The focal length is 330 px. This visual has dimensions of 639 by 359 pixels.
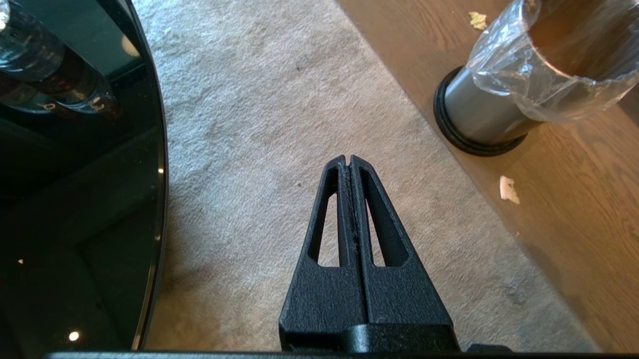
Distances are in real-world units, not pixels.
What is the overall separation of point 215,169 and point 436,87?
1.798ft

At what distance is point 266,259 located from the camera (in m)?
0.68

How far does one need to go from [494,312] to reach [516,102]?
449 millimetres

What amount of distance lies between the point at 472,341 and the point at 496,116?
0.45 m

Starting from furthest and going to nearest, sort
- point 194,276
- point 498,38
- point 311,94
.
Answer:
point 311,94
point 194,276
point 498,38

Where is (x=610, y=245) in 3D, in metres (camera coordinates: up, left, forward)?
(-0.127, -0.638, 0.712)

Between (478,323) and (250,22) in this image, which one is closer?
(478,323)

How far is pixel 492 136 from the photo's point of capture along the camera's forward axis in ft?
2.26

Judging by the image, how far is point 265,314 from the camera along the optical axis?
0.65m

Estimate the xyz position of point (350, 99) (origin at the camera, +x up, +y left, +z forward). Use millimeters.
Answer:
(202, -73, 762)

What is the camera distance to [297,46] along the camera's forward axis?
78.7 cm

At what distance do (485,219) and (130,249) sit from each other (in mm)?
684

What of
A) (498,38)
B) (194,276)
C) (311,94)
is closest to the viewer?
(498,38)

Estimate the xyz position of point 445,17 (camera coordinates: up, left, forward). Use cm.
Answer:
(43.0, -32.2, 82.7)

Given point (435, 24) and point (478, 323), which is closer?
point (478, 323)

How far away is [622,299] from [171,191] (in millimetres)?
979

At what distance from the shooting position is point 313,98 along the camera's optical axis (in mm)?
758

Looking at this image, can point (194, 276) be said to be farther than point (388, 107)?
No

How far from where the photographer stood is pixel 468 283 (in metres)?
0.68

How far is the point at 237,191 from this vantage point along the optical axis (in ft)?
2.31

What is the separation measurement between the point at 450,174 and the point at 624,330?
1.541ft

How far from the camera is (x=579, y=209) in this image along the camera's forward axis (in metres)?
0.73

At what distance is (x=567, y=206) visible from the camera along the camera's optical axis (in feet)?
2.39
